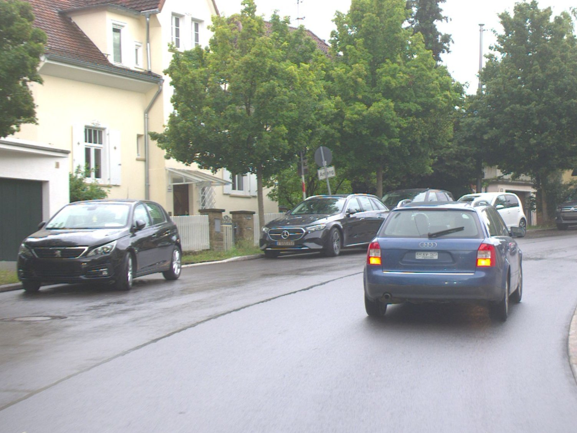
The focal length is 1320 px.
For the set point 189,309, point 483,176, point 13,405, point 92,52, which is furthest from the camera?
point 483,176

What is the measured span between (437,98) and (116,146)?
32.2 ft

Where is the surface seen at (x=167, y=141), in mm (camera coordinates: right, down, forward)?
(-3707, -2294, 40426)

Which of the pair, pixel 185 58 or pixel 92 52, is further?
pixel 185 58

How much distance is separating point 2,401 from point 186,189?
30814 millimetres

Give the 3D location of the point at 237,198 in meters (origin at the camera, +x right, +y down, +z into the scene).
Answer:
(-1.73, -0.60, 44.32)

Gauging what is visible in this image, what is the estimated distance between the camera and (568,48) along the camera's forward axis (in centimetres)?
4933

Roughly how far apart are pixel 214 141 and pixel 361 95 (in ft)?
23.5

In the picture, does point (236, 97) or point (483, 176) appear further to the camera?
point (483, 176)

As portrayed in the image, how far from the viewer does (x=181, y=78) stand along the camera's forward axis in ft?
112

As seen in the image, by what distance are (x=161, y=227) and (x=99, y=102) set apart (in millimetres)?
16320

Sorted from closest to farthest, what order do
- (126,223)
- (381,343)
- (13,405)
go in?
(13,405) < (381,343) < (126,223)

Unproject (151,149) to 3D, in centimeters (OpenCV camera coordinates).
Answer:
(-421, -204, 4047)

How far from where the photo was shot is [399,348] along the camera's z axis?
13315 millimetres

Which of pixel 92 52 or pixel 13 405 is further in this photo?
pixel 92 52

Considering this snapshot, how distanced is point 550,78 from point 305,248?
20.6 m

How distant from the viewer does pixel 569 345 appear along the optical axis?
45.3ft

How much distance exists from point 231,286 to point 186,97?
20.4 metres

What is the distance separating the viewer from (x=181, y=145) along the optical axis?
34.0 metres

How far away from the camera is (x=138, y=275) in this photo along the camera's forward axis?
2110cm

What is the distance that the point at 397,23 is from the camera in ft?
133

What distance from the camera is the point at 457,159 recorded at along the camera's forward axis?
161 ft

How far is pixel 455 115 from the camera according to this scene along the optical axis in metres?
41.4
